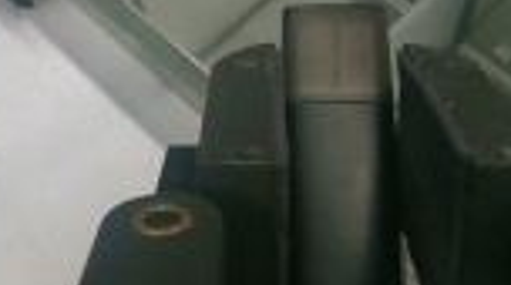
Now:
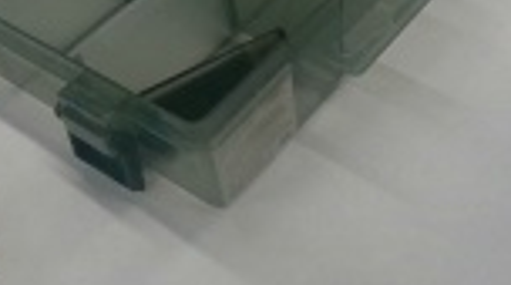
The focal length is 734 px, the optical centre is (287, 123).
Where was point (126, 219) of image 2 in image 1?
out of view
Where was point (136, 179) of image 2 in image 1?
hidden
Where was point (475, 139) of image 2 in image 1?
out of view
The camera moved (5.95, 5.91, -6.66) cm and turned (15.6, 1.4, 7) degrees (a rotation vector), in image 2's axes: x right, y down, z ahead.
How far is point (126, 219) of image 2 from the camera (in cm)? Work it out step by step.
Same point in image 1: out of view, so can't triangulate
Estimated depth ≈ 21.8 cm
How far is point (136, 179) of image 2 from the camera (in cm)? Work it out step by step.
Same point in image 1: hidden, so can't triangulate
Estimated depth ≈ 21.5 cm
